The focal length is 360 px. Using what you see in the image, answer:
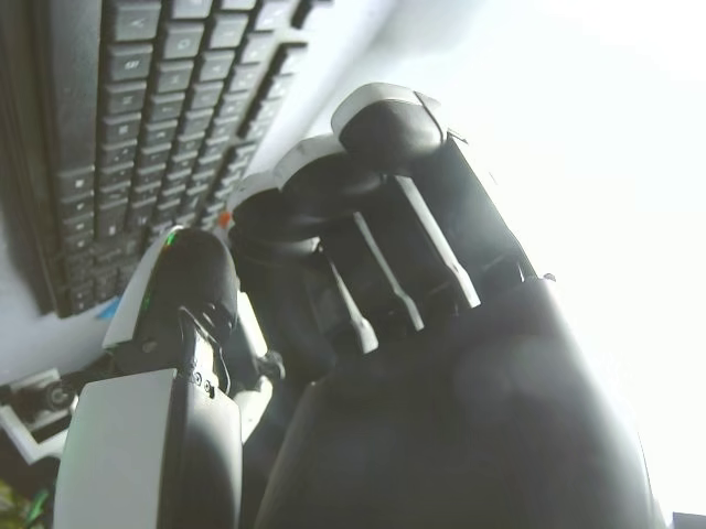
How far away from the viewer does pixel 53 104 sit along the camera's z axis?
0.433 ft

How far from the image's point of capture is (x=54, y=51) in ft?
0.375

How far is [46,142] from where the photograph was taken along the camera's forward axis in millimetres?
150

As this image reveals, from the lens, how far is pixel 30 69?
11.9 cm

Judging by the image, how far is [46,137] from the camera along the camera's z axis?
5.79 inches

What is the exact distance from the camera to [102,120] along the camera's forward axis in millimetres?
155
